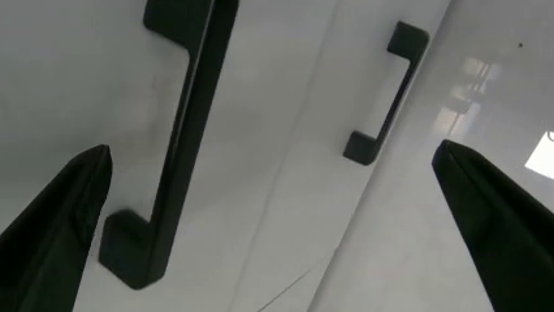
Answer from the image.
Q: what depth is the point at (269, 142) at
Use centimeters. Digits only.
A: 24.2
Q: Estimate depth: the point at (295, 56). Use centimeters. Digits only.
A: 23.0
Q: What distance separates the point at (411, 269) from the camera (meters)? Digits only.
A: 0.529
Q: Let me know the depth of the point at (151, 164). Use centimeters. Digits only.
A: 15.1
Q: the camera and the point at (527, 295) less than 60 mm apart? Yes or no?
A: no
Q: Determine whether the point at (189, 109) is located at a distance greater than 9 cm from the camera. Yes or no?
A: yes
